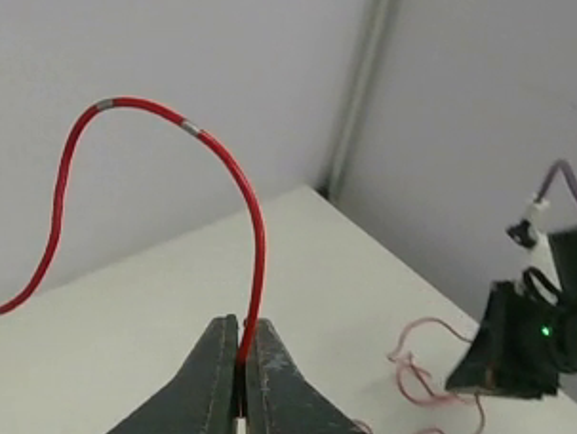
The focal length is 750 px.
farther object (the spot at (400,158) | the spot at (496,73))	spot at (400,158)
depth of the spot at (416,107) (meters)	1.016
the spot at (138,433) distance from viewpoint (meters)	0.087
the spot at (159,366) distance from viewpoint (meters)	0.817
